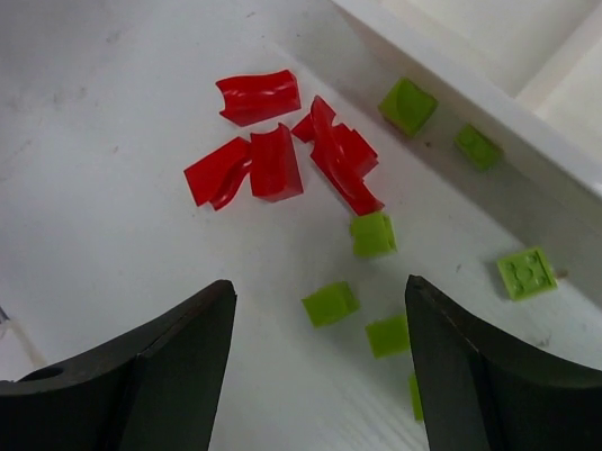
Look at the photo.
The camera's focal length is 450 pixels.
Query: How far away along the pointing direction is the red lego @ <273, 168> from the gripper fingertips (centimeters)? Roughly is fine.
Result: 6 centimetres.
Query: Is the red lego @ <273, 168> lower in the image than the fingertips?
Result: No.
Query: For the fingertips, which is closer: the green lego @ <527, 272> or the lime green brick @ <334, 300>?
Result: The lime green brick.
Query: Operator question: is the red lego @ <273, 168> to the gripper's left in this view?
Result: Yes.
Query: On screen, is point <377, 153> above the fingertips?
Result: Yes.
